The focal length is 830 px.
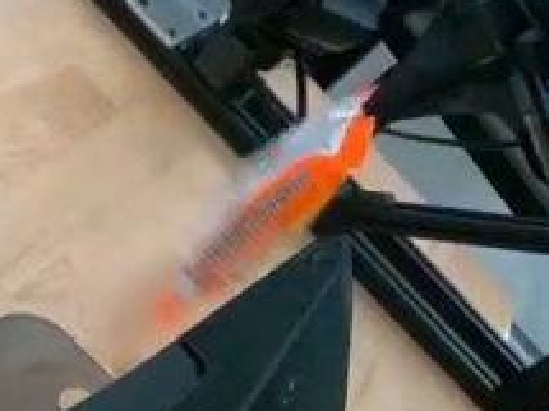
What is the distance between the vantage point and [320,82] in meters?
0.757

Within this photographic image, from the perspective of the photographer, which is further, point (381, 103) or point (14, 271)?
point (14, 271)

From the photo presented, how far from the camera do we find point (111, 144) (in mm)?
566

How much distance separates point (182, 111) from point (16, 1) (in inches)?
5.39

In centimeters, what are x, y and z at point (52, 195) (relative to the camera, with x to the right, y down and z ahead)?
(-12.6, -0.8, 50.7)

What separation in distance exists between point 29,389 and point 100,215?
19.0 cm

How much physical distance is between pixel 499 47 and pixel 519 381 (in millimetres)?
366

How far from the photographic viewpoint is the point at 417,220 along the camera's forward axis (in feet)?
2.064

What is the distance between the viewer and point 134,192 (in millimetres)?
552

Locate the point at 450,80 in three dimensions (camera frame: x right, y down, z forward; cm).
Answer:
(9.0, -6.3, 40.9)

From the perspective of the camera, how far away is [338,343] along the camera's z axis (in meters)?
0.096

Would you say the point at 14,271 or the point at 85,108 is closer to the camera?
the point at 14,271

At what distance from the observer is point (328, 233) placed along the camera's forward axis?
2.175 feet

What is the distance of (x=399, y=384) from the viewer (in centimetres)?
62.9

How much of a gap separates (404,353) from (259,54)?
0.258 m

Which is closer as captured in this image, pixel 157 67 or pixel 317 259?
pixel 317 259

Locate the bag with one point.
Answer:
(274,202)

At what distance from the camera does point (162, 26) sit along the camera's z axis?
0.634 m
